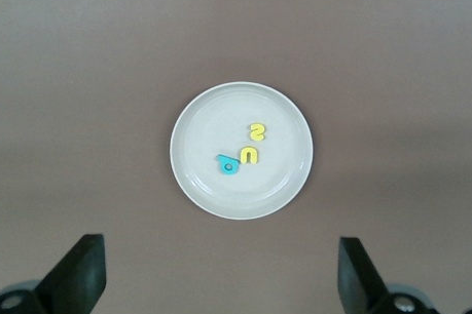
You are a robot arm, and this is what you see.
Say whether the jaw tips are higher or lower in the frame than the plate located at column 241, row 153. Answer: lower
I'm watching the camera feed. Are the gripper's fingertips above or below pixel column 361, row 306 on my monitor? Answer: above
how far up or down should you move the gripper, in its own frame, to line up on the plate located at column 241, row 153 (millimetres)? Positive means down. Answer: 62
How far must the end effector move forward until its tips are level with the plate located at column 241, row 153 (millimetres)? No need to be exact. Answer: 401
